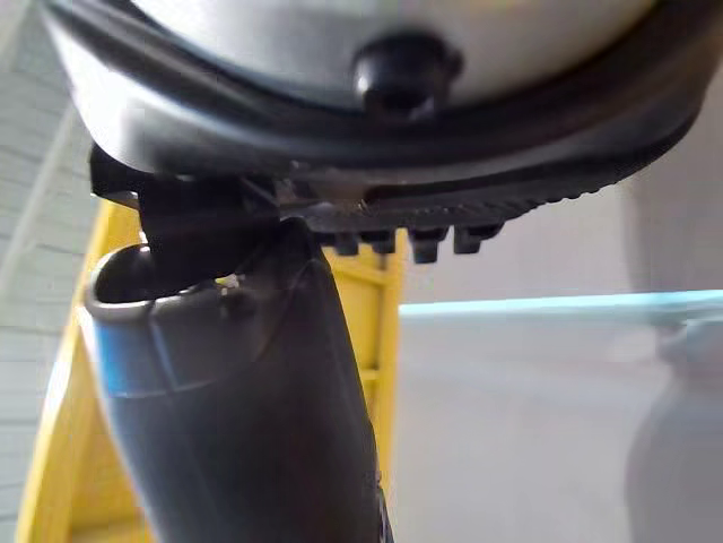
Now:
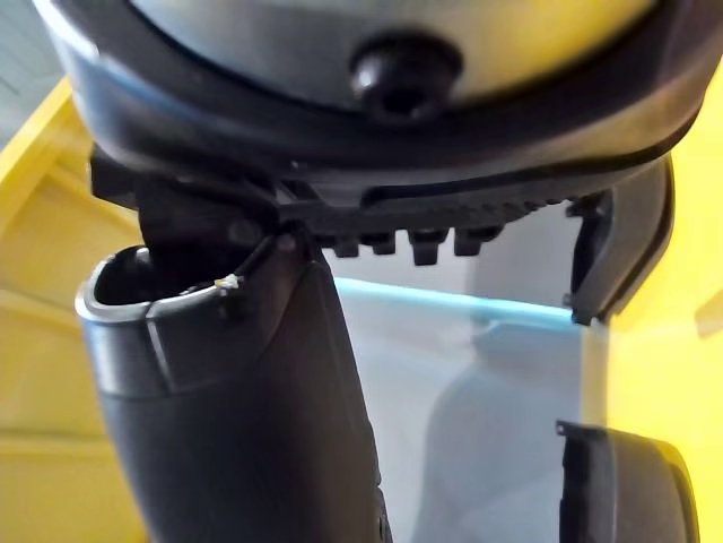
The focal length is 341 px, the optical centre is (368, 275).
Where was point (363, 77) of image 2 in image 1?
moved
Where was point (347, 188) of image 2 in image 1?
moved
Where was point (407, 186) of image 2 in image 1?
on the gripper
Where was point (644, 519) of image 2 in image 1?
out of view
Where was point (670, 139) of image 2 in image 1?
on the gripper
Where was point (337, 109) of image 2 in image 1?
moved
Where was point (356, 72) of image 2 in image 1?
moved
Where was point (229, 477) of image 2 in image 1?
on the gripper
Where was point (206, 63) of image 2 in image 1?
moved
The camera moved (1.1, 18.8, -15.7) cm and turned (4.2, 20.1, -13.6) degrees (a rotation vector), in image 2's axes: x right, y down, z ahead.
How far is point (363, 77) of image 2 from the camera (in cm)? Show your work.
In image 1: it moved, so can't triangulate
Estimated depth ~ 7.6 cm
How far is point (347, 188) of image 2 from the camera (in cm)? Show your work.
In image 1: it moved, so can't triangulate
Estimated depth ~ 7.5 cm
